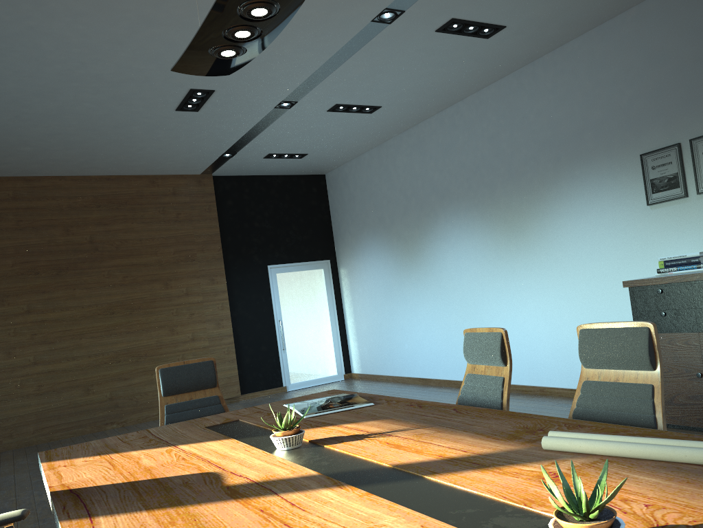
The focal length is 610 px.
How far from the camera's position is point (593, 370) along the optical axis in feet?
9.14

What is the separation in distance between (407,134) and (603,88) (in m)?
3.28

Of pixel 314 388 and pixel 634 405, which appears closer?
pixel 634 405

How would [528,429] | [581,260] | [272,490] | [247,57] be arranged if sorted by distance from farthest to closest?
[581,260]
[247,57]
[528,429]
[272,490]

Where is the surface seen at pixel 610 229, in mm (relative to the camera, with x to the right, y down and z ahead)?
(2586, -626, 6067)

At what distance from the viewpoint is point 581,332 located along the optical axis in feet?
9.23

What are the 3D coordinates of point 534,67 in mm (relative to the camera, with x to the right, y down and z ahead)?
(2007, -2458, 6671)

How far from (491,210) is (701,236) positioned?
2.59 m

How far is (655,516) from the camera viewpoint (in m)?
1.36

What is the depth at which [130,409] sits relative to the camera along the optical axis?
897 centimetres

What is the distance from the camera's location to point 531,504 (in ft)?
5.04

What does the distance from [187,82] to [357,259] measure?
4937mm

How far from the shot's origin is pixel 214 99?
6.54m

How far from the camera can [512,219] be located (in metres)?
7.19

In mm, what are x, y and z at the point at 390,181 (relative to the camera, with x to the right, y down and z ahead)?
(601, -1677, 9260)

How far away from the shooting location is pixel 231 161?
921cm

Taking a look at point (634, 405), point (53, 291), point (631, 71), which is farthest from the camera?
point (53, 291)

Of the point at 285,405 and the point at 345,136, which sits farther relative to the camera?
the point at 345,136

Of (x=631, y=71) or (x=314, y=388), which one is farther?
(x=314, y=388)

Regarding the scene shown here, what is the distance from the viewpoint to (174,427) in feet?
11.2

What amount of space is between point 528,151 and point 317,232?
15.7ft

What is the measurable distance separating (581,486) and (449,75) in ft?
20.4

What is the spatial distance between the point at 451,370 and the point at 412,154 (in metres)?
3.11
